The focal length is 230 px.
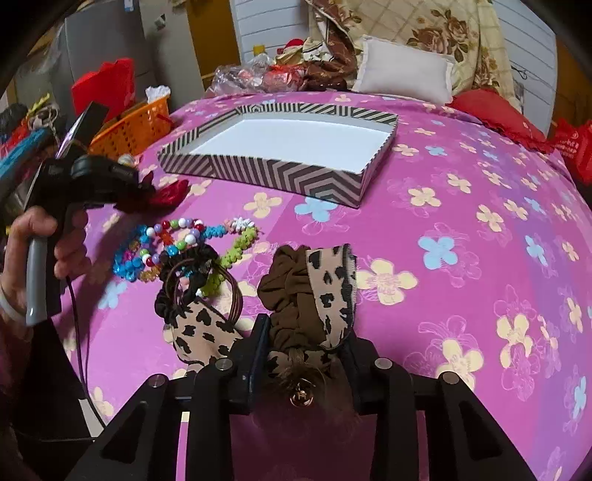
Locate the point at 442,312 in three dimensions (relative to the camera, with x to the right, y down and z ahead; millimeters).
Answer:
(97, 33, 129)

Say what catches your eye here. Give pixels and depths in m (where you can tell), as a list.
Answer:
- pink flowered blanket [463, 259]: 0.152 m
- green flower strand [237, 248]
- shallow striped box [259, 170]: 0.216 m
- brown scrunchie [289, 281]
- black scrunchie [185, 274]

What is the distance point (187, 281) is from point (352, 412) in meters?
0.143

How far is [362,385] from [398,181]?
0.221m

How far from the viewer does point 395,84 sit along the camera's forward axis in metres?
0.610

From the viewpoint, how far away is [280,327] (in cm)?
11.7

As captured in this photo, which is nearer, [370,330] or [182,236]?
[370,330]

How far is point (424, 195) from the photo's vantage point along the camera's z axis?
0.675 feet

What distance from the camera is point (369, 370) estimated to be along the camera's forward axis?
0.076 meters

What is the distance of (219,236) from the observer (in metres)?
0.194

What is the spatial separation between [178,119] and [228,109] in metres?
0.178

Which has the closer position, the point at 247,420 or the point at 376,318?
the point at 247,420

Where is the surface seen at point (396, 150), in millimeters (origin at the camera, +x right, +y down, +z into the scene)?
(140, -161, 274)

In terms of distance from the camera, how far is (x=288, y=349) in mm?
106

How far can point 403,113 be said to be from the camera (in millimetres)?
394

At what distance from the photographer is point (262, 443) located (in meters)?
0.094

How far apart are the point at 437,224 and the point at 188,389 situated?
21.7 centimetres

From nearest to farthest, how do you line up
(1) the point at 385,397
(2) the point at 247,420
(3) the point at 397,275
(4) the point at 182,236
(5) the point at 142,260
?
(1) the point at 385,397
(2) the point at 247,420
(3) the point at 397,275
(5) the point at 142,260
(4) the point at 182,236
